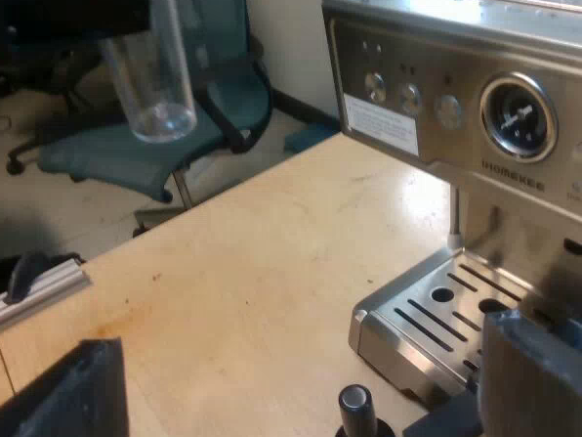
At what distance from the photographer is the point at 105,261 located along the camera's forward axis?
2.480ft

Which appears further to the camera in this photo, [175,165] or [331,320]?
[175,165]

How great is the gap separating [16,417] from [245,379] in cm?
49.7

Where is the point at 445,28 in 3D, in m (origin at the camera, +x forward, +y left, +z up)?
(0.294, -0.075, 0.092)

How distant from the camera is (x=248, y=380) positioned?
55.3 cm

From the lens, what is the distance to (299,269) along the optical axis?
669 mm

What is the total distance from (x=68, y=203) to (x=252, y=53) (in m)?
1.268

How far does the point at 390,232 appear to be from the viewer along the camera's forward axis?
0.691 meters

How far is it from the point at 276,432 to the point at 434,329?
15.8 cm

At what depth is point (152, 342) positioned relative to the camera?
0.620 meters

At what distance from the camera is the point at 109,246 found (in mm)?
2104

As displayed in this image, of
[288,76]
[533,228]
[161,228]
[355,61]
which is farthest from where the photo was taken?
[288,76]

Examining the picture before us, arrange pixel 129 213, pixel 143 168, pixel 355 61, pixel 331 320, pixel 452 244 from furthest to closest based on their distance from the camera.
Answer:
pixel 129 213, pixel 143 168, pixel 331 320, pixel 452 244, pixel 355 61

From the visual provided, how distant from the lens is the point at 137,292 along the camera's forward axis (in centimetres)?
69.3

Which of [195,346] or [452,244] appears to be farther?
[195,346]

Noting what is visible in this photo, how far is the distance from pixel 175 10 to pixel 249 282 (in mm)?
392

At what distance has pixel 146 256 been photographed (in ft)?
2.450

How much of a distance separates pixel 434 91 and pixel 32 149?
111.22 inches

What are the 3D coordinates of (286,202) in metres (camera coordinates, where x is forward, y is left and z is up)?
(0.784, 0.006, 0.021)

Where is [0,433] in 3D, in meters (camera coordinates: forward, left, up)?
(0.071, 0.035, -0.026)

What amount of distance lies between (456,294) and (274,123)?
81.88 inches

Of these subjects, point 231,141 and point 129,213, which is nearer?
point 231,141

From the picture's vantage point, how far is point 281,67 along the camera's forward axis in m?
2.499
